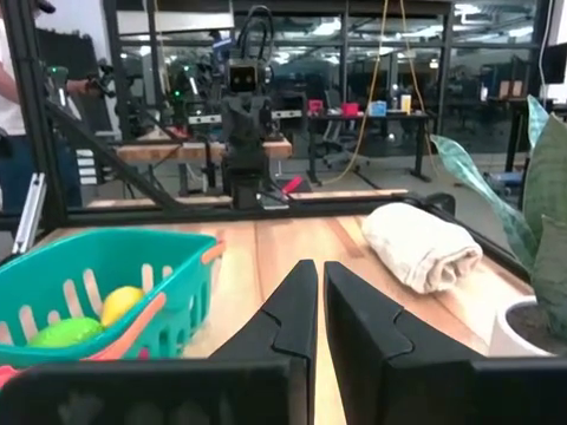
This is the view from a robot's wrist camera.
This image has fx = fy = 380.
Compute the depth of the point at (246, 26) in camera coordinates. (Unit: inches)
approximately 21.7 inches
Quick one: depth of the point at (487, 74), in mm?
approximately 4608 millimetres
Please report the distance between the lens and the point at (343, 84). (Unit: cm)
approximately 476.5 centimetres
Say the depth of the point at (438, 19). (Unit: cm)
approximately 451.4 centimetres
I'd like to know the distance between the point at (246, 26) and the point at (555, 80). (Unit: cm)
approximately 423.4 centimetres
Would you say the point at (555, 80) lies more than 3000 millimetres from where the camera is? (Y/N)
Y
